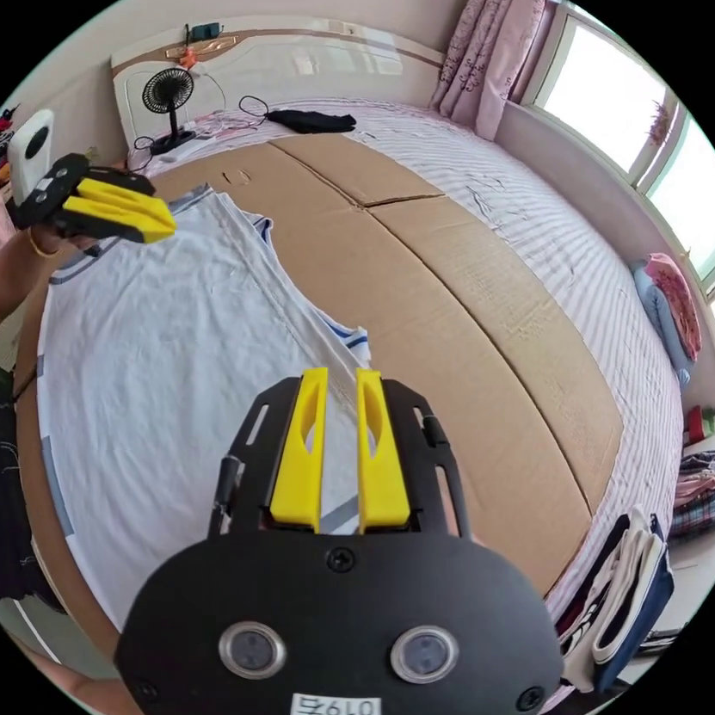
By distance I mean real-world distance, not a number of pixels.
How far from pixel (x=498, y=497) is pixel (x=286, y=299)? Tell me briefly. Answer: I'd say 41.6 centimeters.
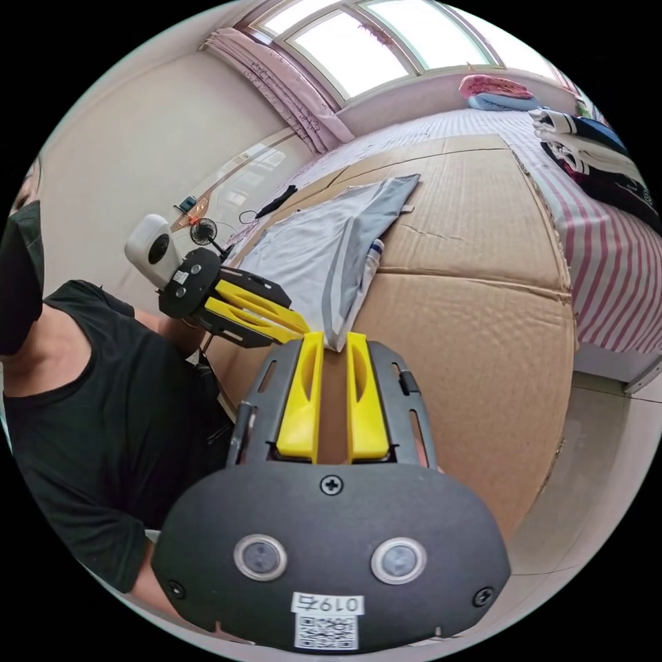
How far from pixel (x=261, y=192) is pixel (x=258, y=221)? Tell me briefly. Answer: I'd say 76.2 centimeters.
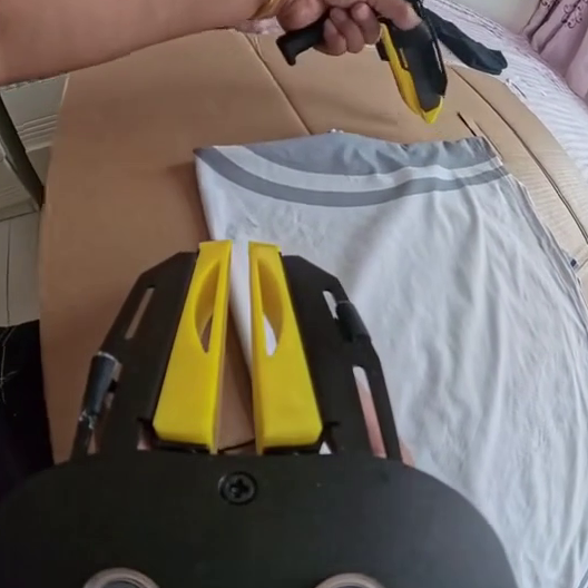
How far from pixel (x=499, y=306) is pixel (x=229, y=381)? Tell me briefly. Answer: I'd say 31.4 centimeters.
